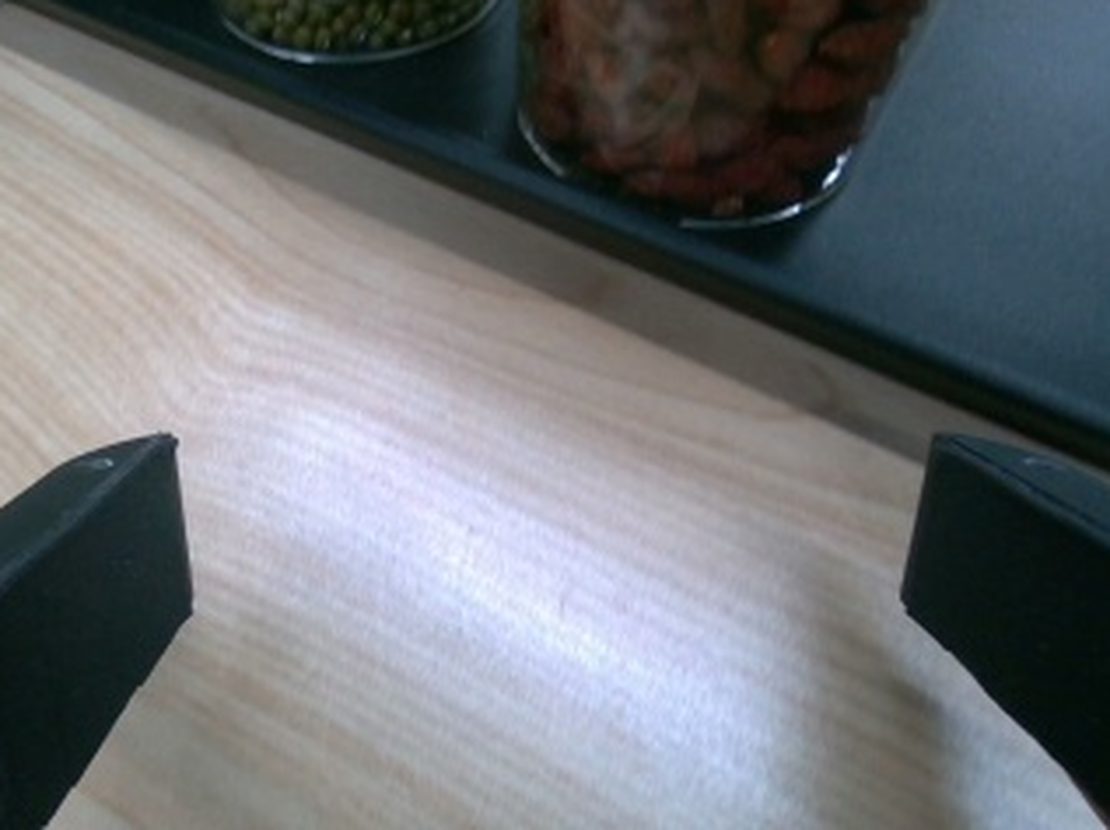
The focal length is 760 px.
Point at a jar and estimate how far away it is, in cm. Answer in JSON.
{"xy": [698, 89], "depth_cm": 10.7}
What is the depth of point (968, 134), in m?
0.139
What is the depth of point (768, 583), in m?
0.108
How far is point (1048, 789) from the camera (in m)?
0.094
